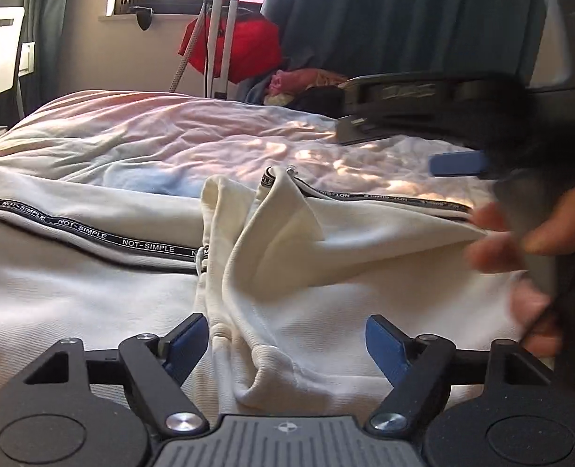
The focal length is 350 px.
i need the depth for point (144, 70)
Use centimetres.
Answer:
153.4 centimetres
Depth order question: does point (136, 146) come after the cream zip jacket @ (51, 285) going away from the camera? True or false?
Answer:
true
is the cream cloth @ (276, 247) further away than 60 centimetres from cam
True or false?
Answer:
false
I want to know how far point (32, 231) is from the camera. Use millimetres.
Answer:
211 millimetres
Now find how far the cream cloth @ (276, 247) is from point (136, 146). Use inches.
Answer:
12.7 inches
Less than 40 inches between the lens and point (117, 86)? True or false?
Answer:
false
